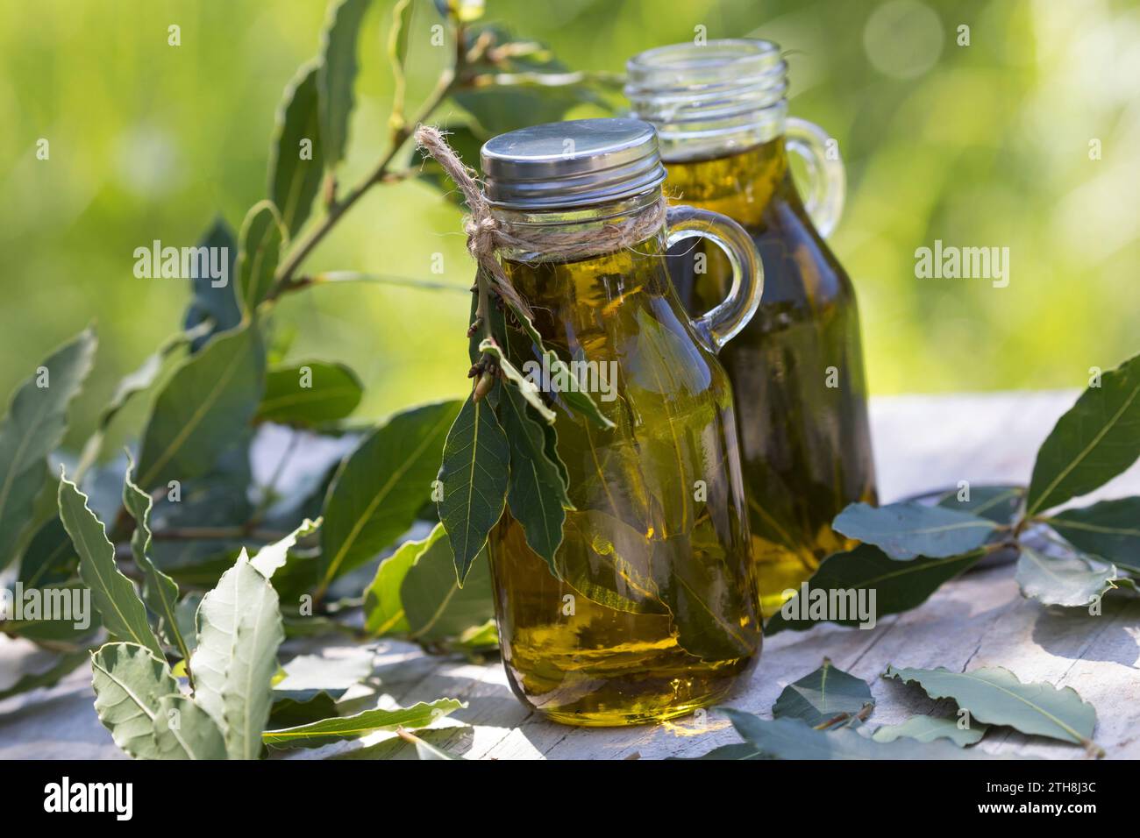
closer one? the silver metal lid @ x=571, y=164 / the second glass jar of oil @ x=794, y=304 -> silver metal lid
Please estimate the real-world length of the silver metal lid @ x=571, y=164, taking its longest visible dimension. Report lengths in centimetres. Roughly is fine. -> 4
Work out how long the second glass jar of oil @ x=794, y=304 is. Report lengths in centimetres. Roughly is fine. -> 15
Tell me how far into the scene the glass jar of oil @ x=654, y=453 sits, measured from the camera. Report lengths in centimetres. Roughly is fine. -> 48
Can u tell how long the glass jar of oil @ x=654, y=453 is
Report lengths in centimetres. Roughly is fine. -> 15
